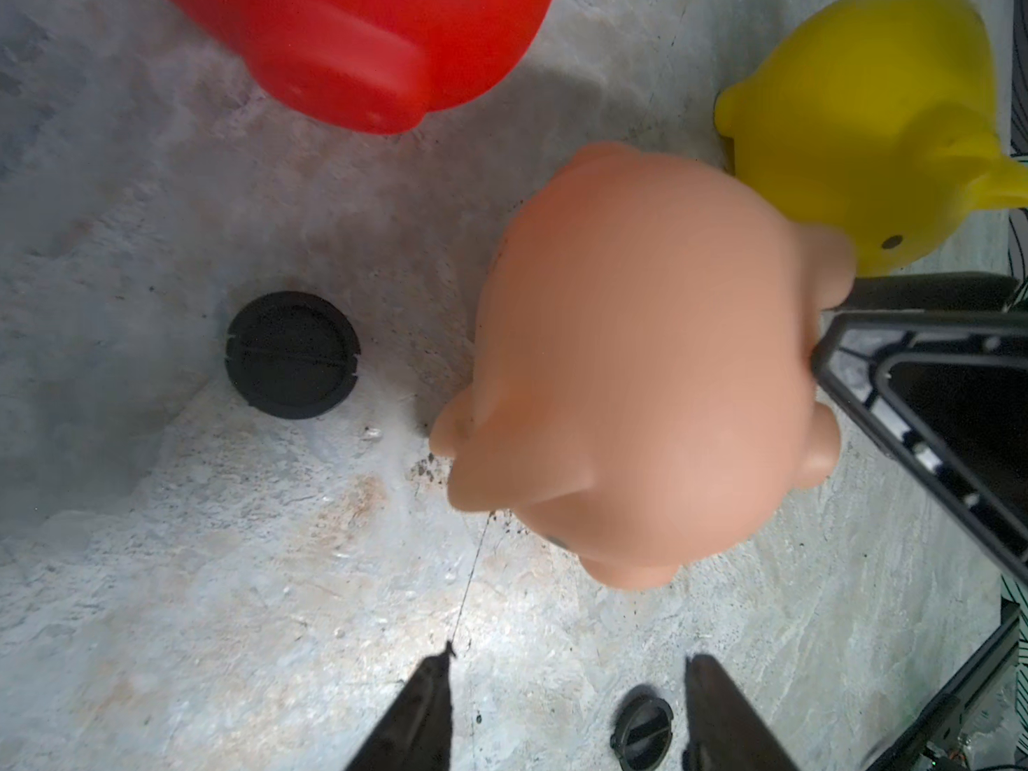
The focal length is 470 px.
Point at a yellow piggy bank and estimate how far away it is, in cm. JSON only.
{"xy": [871, 122], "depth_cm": 19.1}
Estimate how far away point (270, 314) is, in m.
0.14
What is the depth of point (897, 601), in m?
0.39
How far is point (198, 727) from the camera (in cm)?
14.0
